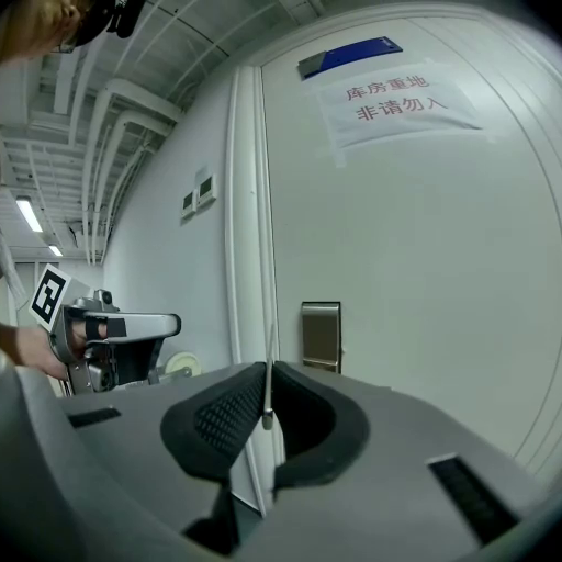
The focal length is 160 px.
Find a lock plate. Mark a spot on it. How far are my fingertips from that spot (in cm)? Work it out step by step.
Where the fingertips would meet: at (257, 358), depth ~ 10.7 cm
Lock plate: at (321, 334), depth ~ 27.0 cm
Forward = object depth - fingertip depth = 27.0 - 10.7 = 16.3 cm
Right of the fingertips ~ 9.9 cm
Down from the fingertips ~ 3.9 cm
Total distance = sqrt(forward**2 + right**2 + down**2) = sqrt(16.3**2 + 9.9**2 + 3.9**2) = 19.5 cm
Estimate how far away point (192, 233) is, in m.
0.517
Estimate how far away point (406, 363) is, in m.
0.195
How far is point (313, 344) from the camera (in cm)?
27.8
